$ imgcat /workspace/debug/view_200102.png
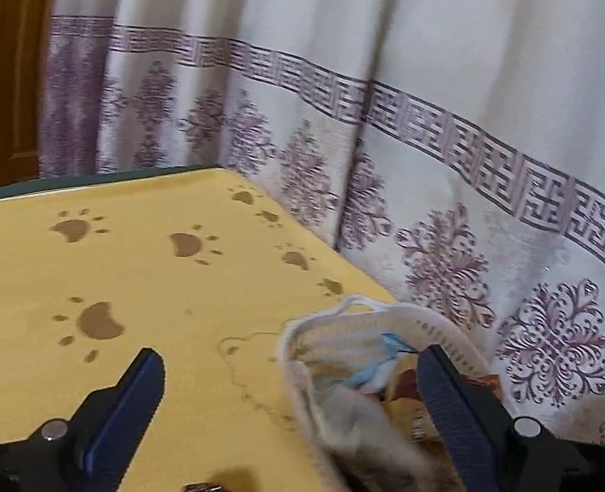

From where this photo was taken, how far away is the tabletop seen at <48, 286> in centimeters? 28.6 centimetres.
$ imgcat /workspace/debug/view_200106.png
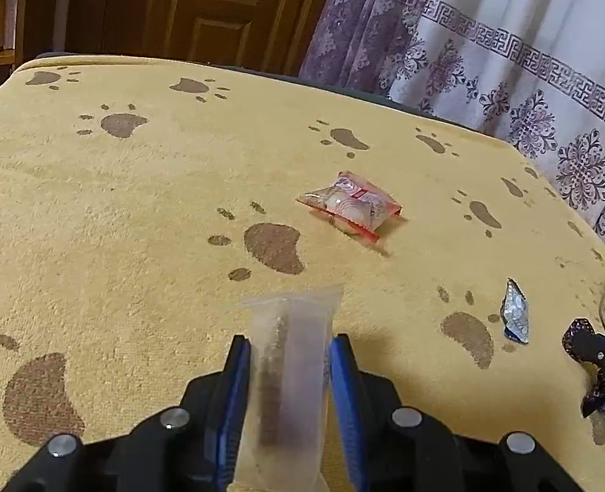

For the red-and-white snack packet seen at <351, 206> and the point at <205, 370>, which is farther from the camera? The red-and-white snack packet seen at <351, 206>.
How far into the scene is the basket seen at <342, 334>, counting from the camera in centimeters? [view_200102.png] 28.0 centimetres.
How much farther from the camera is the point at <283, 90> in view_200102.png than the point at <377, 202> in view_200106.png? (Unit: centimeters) 22.1 centimetres.
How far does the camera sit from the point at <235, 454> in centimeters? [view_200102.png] 22.6 centimetres.
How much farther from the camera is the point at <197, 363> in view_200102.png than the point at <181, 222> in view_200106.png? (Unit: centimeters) 5.8 centimetres.
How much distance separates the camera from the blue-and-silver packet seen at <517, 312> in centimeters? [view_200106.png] 24.1 centimetres.
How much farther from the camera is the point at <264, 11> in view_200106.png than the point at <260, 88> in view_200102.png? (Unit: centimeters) 52.9 centimetres.
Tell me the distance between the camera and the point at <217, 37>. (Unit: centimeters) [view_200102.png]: 51.2 centimetres.
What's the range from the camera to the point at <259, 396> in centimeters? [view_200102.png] 27.2 centimetres.
